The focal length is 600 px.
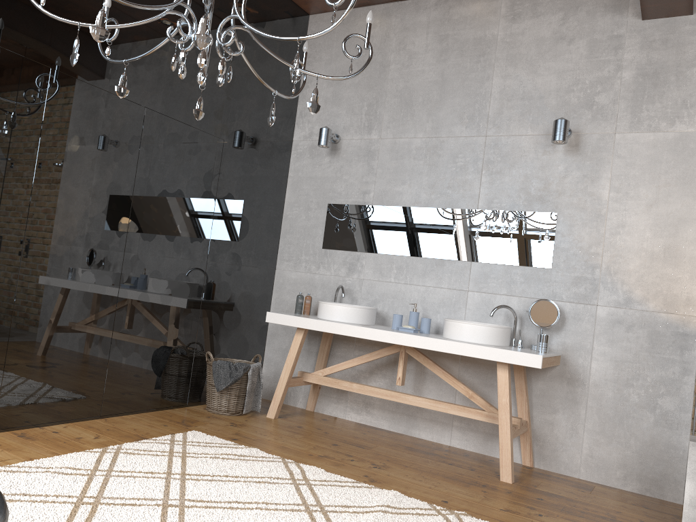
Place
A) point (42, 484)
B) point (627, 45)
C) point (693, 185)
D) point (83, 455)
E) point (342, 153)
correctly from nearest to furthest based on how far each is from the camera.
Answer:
point (42, 484), point (83, 455), point (693, 185), point (627, 45), point (342, 153)

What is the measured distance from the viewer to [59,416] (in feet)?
11.6

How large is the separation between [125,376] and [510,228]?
2776mm

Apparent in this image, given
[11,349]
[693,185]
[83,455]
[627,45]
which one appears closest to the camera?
[83,455]

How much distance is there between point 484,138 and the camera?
437 cm

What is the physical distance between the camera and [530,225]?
4136 mm

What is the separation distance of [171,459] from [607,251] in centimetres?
291

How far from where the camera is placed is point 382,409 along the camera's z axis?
14.9 ft

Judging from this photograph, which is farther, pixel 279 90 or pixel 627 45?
pixel 279 90

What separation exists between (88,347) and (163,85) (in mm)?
1753

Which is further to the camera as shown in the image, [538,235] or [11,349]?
[538,235]

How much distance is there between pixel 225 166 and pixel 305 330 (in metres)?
1.38

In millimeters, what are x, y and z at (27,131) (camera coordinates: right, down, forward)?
(-1720, -695, 3235)

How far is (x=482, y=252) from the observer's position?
4.28 meters

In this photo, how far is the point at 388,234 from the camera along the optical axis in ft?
15.3

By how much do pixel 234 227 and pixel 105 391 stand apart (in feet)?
5.07

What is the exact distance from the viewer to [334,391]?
477 centimetres

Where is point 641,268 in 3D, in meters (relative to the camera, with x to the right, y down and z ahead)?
(1.84, 0.05, 3.76)

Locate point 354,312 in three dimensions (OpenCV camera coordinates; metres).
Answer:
(0.05, 0.37, 4.29)

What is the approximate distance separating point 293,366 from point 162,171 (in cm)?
165

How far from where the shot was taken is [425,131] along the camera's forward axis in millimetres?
4619

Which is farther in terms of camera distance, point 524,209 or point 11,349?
point 524,209

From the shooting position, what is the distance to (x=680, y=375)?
3.60 m
